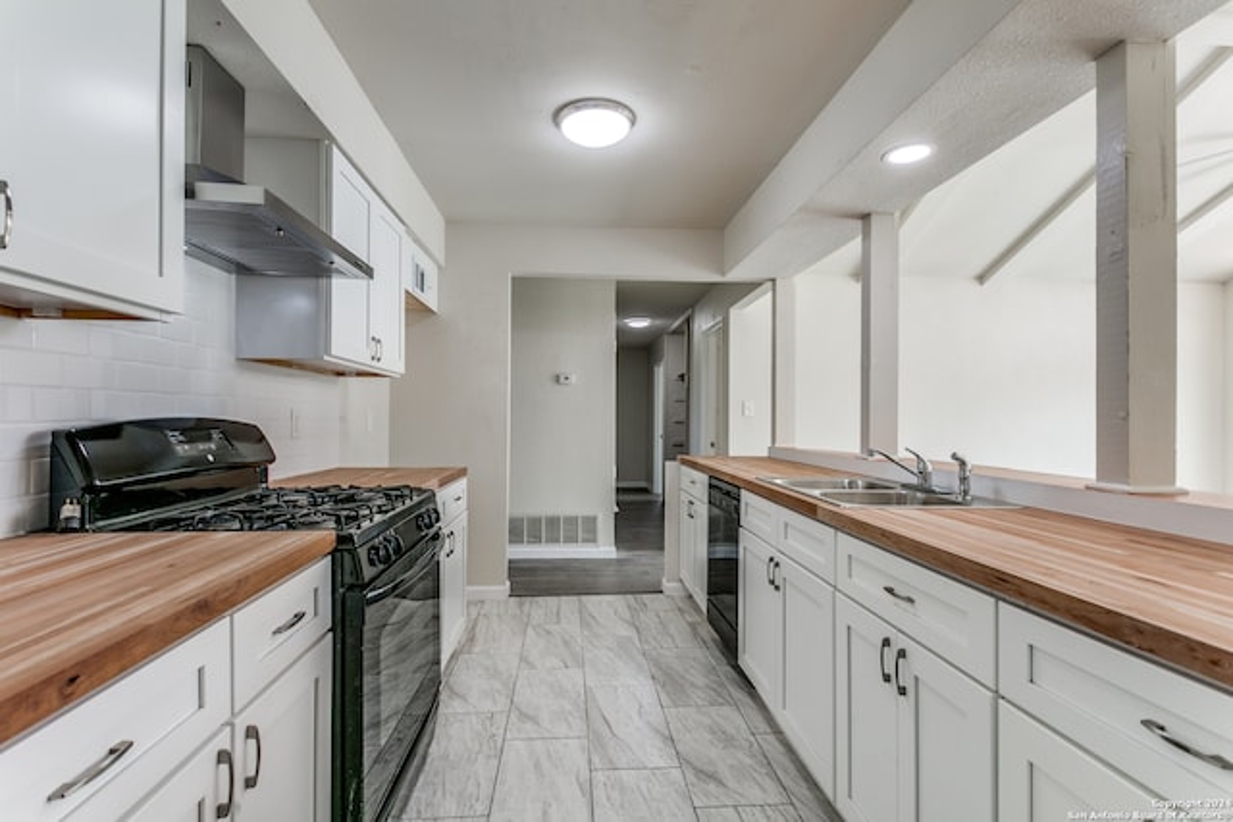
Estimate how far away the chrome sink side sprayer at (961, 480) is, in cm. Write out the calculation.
Edge pixels: (957, 452), (965, 503)
True size ≈ 16.3 cm
Size in the image = √((965 - 957)² + (503 - 452)²) = 52 px
Focal length ≈ 560 px
Depth = focal length · true size / size in the image = 560 · 16.3 / 52 = 175.5 cm
